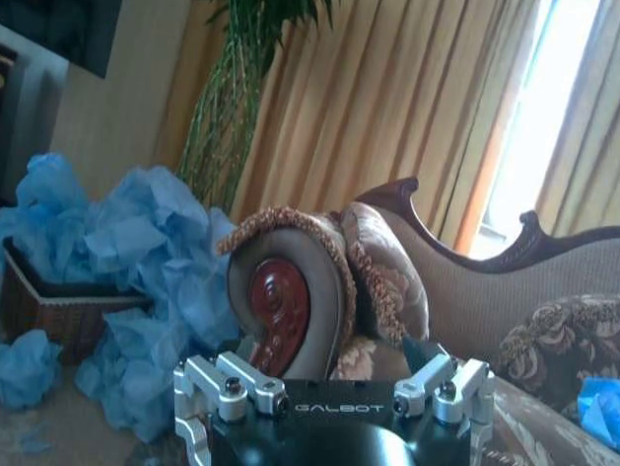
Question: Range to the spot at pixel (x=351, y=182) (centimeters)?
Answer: Roughly 208.4 centimeters.

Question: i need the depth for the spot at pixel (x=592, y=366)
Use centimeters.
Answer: About 114.3 centimeters.

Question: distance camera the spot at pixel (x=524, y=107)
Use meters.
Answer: Depth: 2.071 meters.

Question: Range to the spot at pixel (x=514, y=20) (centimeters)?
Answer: That's 198.6 centimeters.

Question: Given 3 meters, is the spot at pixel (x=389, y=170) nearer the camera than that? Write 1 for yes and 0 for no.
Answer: 1

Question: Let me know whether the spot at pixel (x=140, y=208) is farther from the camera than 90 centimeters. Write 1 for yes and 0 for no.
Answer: 1

